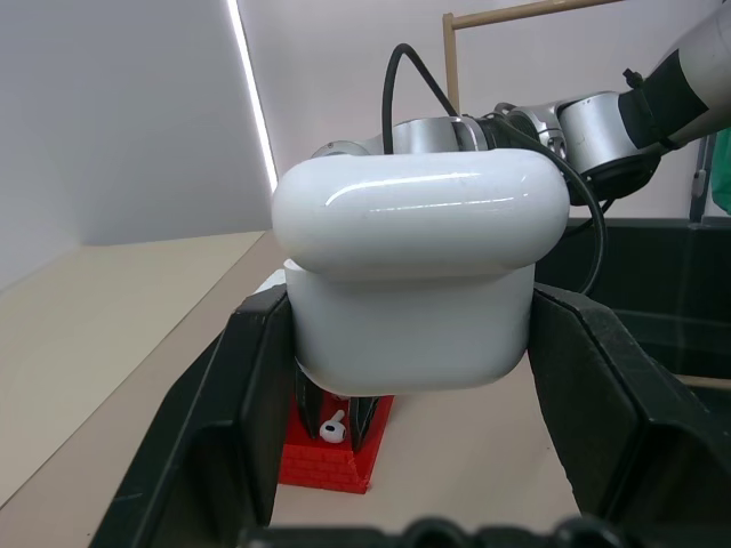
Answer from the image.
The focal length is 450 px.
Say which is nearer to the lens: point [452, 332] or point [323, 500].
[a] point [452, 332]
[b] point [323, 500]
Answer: a
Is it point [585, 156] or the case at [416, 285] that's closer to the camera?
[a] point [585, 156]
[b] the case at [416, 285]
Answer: b
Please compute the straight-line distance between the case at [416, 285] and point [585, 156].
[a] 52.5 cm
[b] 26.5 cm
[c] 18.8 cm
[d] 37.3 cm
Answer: b
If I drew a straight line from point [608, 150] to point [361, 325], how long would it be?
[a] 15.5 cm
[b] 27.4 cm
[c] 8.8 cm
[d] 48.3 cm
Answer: b
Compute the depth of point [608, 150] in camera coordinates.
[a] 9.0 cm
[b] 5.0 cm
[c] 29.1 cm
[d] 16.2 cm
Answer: c
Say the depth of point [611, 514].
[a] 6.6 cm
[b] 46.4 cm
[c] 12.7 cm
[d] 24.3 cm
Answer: a
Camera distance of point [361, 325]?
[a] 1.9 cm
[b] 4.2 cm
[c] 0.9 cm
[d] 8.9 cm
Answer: d
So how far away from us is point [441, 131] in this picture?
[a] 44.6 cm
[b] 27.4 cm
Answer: b
